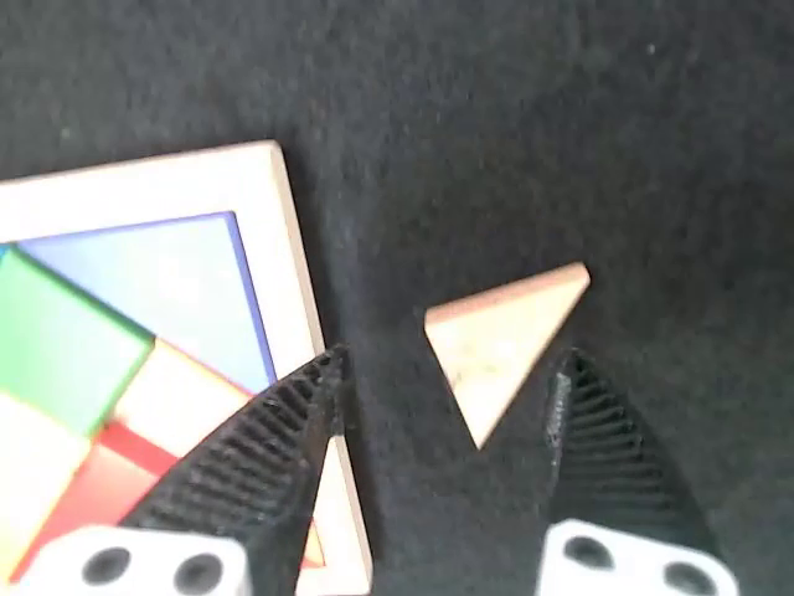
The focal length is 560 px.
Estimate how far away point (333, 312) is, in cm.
12.8
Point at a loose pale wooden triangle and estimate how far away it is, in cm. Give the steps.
Location: (503, 339)
Edges: (449, 303), (535, 359)
Apparent span = √((535 − 449)² + (359 − 303)²) = 103 px
Real span ≈ 2.3 cm
Distance = focal length × real span / apparent span = 560 × 2.3 / 103 = 12.5 cm
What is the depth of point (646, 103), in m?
0.10
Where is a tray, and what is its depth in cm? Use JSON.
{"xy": [288, 211], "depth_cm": 11.3}
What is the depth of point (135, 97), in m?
0.11
